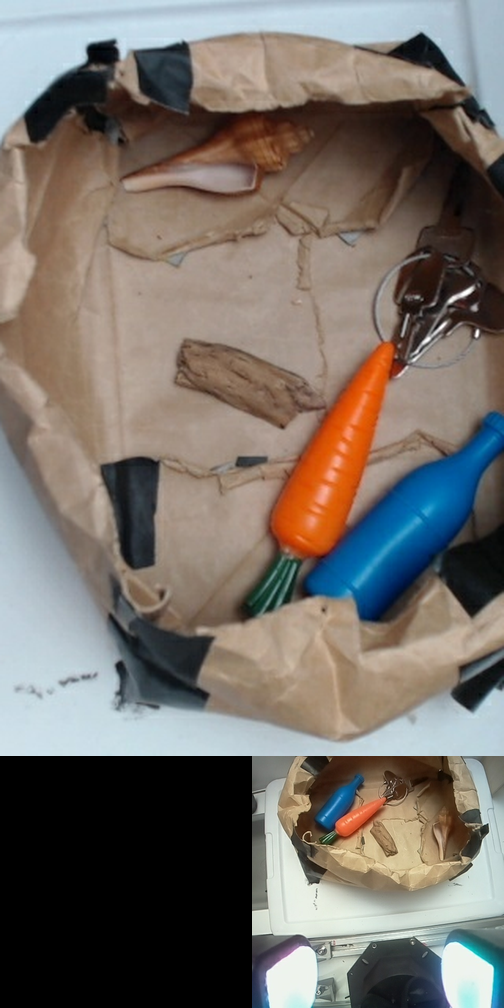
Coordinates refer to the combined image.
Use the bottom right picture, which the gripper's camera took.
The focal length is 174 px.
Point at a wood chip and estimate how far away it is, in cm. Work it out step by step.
Location: (384, 838)
Opposite edges: (373, 823), (394, 854)
Apparent size = √((394 − 373)² + (854 − 823)²) = 37 px
Physical size ≈ 6.5 cm
Depth = focal length × physical size / apparent size = 174 × 6.5 / 37 = 30.6 cm
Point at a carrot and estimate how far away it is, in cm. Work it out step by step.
Location: (360, 816)
Opposite edges: (336, 832), (384, 797)
Apparent size = √((384 − 336)² + (832 − 797)²) = 59 px
Physical size ≈ 9.9 cm
Depth = focal length × physical size / apparent size = 174 × 9.9 / 59 = 29.2 cm
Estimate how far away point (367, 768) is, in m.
0.297
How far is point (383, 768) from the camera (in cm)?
29.6
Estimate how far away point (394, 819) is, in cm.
30.3
